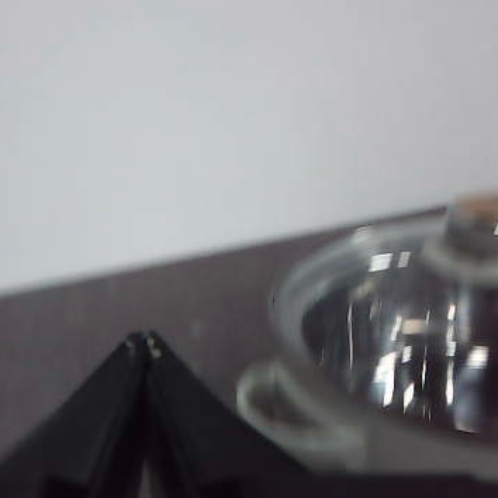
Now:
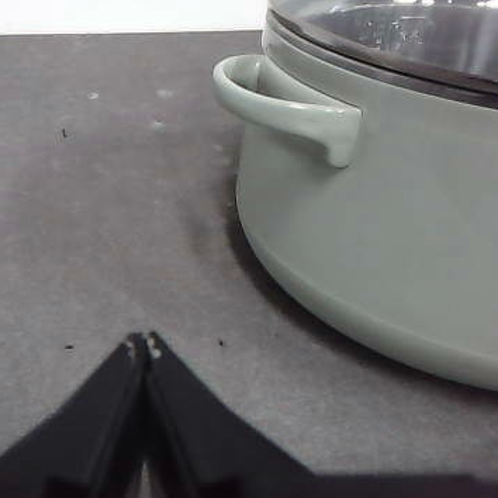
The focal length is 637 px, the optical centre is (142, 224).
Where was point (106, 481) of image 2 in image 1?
on the gripper
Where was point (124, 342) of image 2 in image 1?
on the gripper
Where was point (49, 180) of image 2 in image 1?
hidden
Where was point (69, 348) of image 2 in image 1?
out of view
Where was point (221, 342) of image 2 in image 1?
out of view
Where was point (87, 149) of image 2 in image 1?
hidden
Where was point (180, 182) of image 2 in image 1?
hidden
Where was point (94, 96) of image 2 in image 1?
hidden
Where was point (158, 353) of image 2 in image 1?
on the gripper
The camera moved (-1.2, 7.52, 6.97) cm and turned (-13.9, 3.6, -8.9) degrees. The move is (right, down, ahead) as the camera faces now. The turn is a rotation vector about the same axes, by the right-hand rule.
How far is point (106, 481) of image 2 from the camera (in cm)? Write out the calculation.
Same point in image 1: it moves with the camera, so can't triangulate
Depth: about 8.5 cm
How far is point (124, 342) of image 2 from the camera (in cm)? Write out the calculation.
Same point in image 1: it moves with the camera, so can't triangulate
Depth: about 12.2 cm
